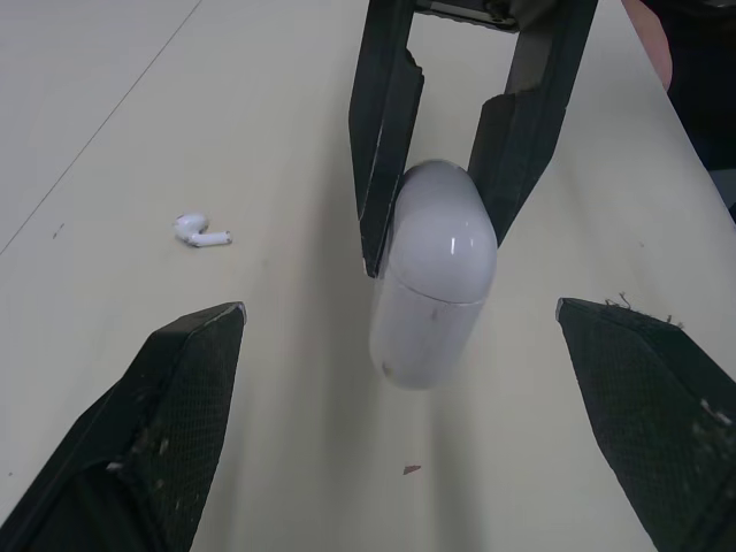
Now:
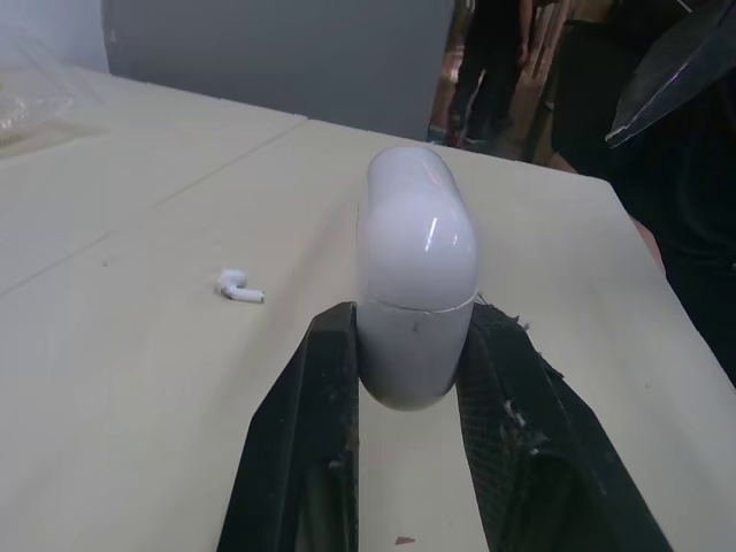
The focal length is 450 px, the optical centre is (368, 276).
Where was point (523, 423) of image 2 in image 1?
on the gripper
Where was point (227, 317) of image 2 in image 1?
[197, 270]
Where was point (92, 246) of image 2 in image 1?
[38, 221]
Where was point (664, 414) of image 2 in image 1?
[665, 268]
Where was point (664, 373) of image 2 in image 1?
[667, 217]
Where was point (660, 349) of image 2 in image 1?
[664, 186]
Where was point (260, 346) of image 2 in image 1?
[238, 295]
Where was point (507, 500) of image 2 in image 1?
on the gripper
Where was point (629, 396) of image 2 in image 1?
[629, 255]
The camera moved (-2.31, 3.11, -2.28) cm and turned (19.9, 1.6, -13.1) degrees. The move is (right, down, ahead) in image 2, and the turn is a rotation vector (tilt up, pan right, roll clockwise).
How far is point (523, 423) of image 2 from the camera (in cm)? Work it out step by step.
Match in image 1: it moves with the camera, so can't triangulate
Depth by eye ≈ 6.1 cm
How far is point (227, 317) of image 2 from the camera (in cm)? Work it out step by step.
Match in image 1: (197, 270)
Lens distortion: small
Corrected for the turn = (197, 270) rotated by (-19.9, -1.6, 13.1) degrees = (163, 388)
Disparity in y = 388 - 317 = 71 px
Pixels from centre = 388 - 276 = 112 px
Depth = (focal length × move down - pixels from centre × move ahead) / disparity = (450 × 3.11 - 112 × (-2.28)) / 71 = (1399.5 - (-255.36)) / 71 = 1654.86 / 71 = 23.3 cm
